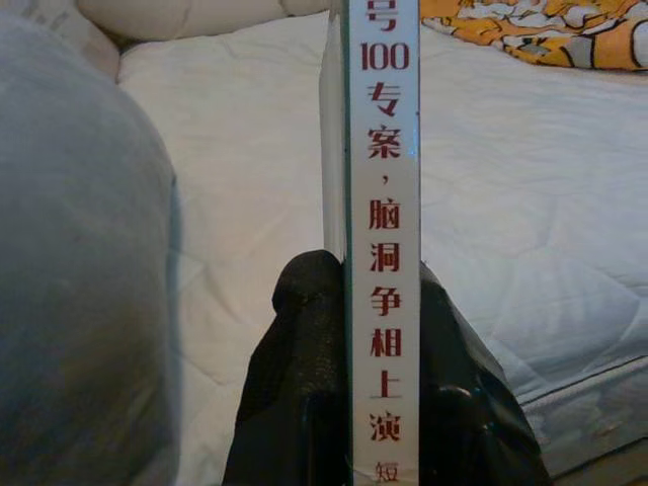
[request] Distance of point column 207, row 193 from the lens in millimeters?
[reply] 479 millimeters
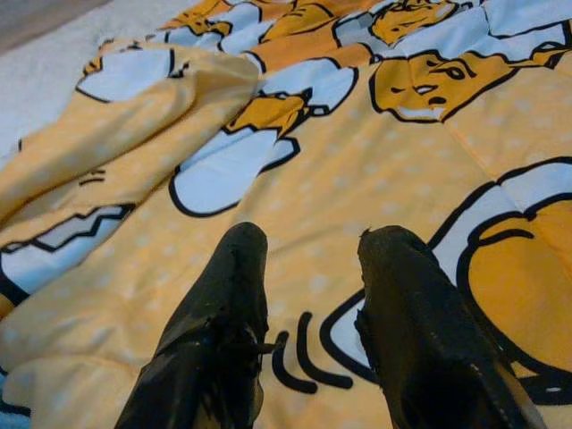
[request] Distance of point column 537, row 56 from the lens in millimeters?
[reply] 319 millimeters
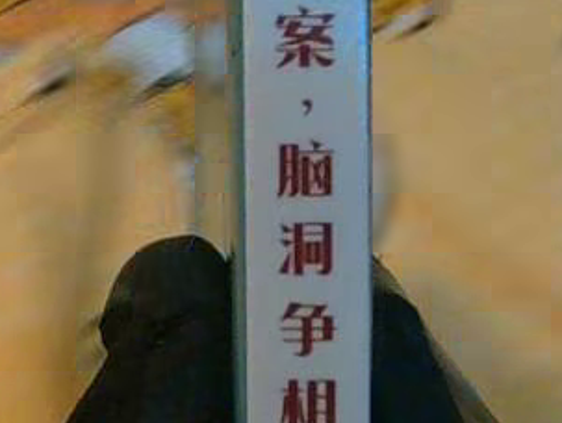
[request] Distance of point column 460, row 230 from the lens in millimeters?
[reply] 357 millimeters
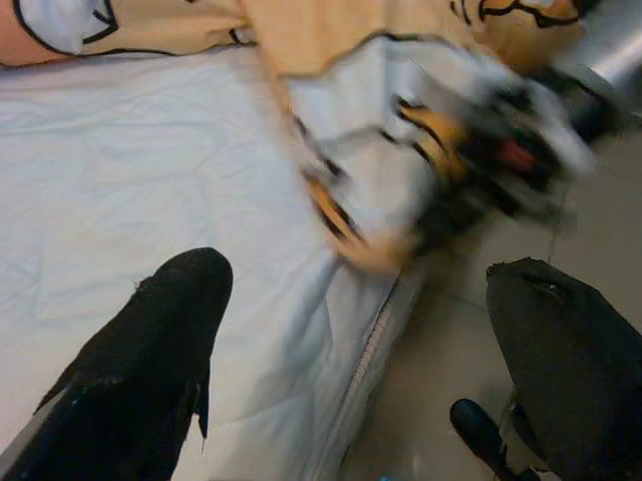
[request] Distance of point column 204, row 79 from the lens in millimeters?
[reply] 375 millimeters
